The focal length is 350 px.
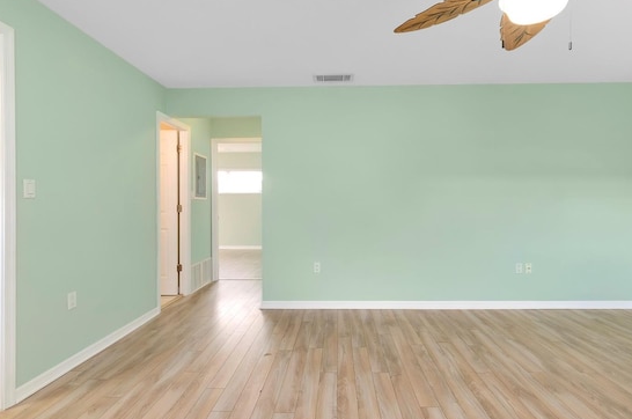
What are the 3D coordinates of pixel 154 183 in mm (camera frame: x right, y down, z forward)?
(-1688, -278, 3718)

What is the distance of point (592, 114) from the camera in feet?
12.0

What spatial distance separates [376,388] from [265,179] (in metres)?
2.42

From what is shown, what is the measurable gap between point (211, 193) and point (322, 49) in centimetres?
311

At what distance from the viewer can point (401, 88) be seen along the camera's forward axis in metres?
3.80

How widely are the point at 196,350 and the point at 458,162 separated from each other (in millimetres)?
3153

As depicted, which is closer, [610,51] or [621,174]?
[610,51]

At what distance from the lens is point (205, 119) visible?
5.08m

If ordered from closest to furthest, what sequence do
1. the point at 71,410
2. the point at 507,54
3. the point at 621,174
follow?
the point at 71,410
the point at 507,54
the point at 621,174

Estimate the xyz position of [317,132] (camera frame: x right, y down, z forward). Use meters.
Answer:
(0.02, -0.86, 3.87)

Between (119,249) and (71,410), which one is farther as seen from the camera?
(119,249)

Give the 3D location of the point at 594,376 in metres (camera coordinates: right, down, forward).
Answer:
(1.85, 1.11, 2.29)

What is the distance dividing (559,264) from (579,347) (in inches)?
49.1

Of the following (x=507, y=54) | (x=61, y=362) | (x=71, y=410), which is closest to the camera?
(x=71, y=410)

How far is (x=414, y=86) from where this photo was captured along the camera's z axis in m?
3.79

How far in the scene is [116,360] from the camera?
2.70 metres

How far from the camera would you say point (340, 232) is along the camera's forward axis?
388 centimetres

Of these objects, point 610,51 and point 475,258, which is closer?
point 610,51

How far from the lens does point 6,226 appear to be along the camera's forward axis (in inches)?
80.6

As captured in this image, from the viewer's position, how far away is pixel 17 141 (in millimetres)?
2108

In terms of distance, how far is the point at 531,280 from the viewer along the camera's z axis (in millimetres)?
3755

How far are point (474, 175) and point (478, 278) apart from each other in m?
1.13

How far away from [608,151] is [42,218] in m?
5.15
